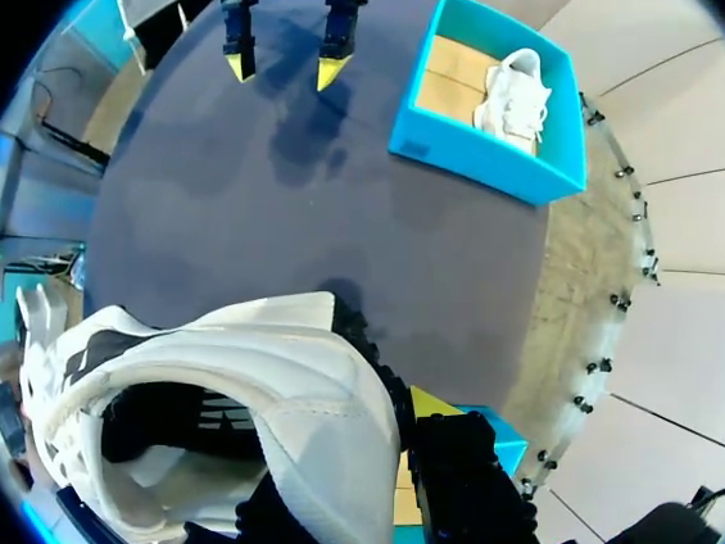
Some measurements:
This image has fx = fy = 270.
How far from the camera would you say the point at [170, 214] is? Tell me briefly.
It's roughly 39 centimetres from the lens.
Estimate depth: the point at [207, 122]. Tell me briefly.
Looks like 40 centimetres.
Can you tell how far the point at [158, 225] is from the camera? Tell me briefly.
Looks like 39 centimetres.
